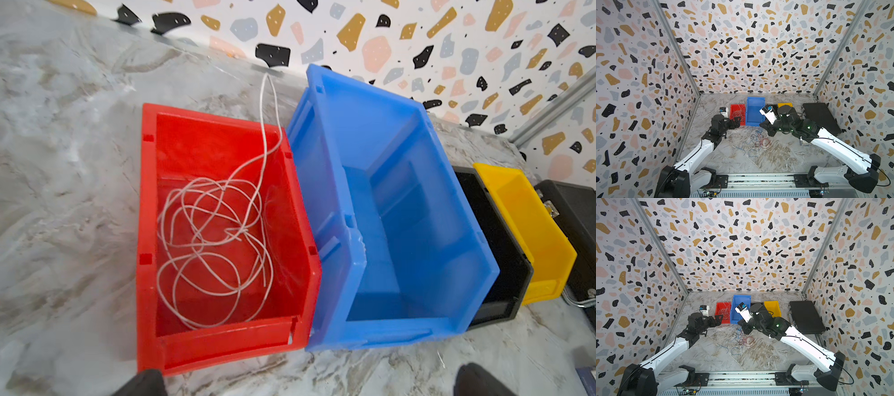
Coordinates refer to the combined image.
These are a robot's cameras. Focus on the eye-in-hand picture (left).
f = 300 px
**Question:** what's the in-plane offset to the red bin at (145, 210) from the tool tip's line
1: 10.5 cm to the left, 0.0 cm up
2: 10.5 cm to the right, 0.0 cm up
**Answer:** 1

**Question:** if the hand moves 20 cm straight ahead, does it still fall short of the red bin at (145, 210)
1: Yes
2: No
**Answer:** 2

